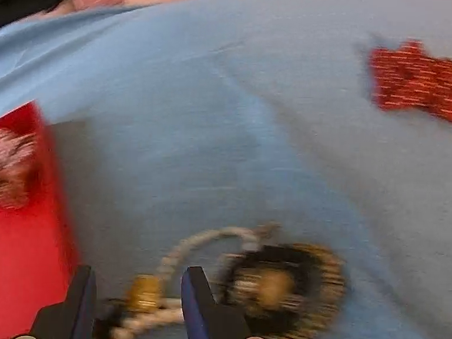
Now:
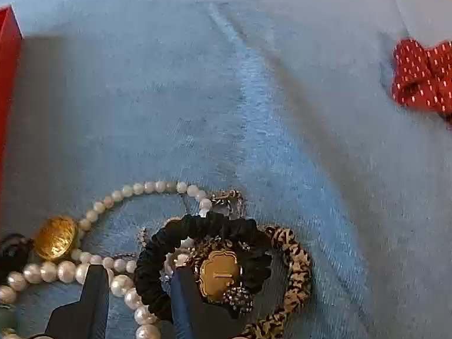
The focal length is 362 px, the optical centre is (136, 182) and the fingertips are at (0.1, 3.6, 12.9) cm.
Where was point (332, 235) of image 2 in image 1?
[353, 238]
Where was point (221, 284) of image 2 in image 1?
[279, 296]
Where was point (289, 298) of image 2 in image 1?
[329, 294]
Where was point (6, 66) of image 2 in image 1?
[50, 158]
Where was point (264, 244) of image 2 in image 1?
[303, 259]
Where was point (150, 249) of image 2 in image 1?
[215, 283]
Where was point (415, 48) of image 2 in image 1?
[387, 57]
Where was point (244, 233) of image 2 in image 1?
[290, 255]
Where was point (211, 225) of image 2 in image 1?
[262, 255]
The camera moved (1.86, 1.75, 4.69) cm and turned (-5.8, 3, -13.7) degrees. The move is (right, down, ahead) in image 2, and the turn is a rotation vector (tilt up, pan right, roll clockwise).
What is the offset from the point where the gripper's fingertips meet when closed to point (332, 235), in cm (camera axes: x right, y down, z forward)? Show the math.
Match in image 1: (353, 238)
Lens distortion: too large to triangulate
Estimated depth ≈ 15.2 cm
Right of the camera ≈ 9.3 cm
Down from the camera ≈ 2.5 cm
Offset = (right, down, depth) − fingertips = (9.3, 2.5, 15.2) − (0.1, 3.6, 12.9) = (9.2, -1.1, 2.3) cm
If I closed now, would that point be between the fingertips? no
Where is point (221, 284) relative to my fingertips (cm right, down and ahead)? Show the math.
Match in image 1: (279, 296)
Lens distortion: too large to triangulate
Estimated depth ≈ 14.6 cm
Right of the camera ≈ 3.6 cm
Down from the camera ≈ 4.3 cm
Offset = (right, down, depth) − fingertips = (3.6, 4.3, 14.6) − (0.1, 3.6, 12.9) = (3.5, 0.7, 1.7) cm
If I closed now, would that point be between the fingertips? maybe
